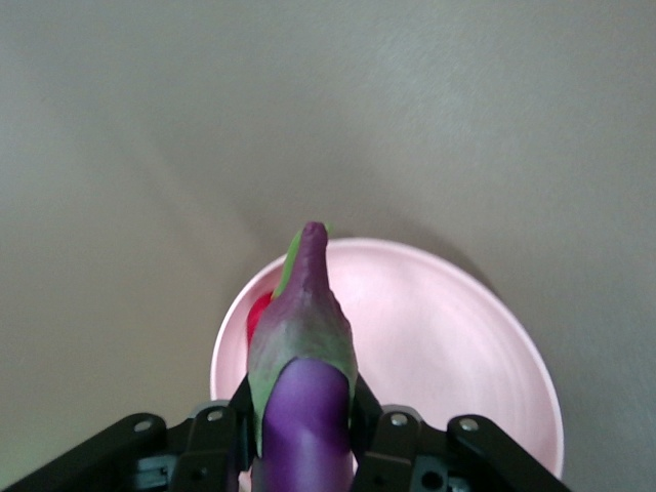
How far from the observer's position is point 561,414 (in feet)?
0.633

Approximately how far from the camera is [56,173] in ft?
1.036

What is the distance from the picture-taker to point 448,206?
0.217 m

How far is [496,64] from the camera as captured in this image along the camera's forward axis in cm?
20.1

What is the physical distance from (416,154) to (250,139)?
10.6 cm

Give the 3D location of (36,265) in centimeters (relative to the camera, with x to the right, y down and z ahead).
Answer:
(-25.3, 1.3, 33.8)

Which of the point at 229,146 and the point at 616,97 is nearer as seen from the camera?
the point at 616,97

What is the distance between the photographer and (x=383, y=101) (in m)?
0.222

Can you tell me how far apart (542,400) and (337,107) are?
0.627 feet

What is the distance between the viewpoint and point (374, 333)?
234 millimetres

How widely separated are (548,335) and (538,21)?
0.159 metres

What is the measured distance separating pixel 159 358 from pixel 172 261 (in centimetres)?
7.8

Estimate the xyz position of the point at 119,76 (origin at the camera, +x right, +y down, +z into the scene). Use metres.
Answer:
(-0.152, -0.125, 0.282)

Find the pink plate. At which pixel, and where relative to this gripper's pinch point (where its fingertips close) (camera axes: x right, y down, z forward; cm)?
(451, 339), offset (7.7, -1.3, 5.5)

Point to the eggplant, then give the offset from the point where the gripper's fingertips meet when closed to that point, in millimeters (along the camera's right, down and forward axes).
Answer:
(304, 354), offset (3, -32, -49)

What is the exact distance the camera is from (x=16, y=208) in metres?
0.337

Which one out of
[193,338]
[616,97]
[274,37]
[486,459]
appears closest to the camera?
[486,459]

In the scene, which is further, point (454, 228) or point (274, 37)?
point (274, 37)

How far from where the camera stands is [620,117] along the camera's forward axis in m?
0.186

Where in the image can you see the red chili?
(257, 317)
